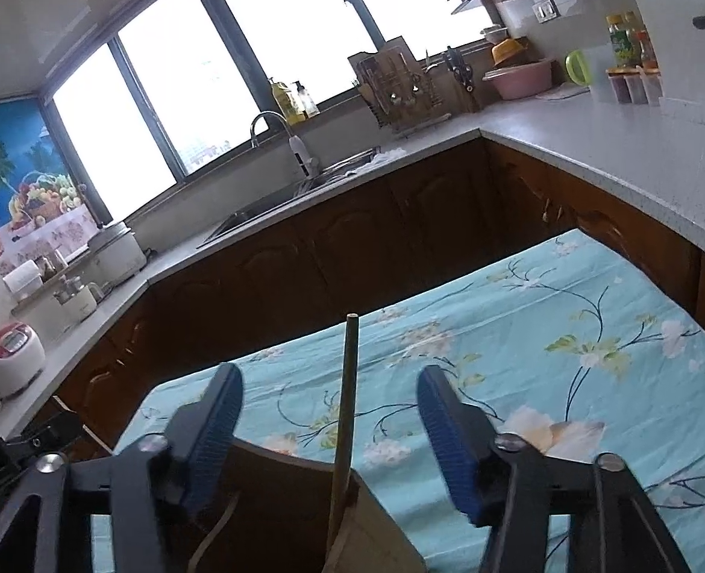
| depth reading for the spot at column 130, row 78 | 1.5 m |
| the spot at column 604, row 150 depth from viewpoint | 0.5 m |
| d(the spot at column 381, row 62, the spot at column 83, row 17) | 1.6 m |
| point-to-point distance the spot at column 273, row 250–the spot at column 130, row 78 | 1.4 m |
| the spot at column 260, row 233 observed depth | 1.3 m |
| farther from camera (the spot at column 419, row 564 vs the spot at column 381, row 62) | The spot at column 381, row 62 |
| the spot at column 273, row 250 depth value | 1.3 m |
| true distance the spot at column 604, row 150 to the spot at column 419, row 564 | 0.6 m |
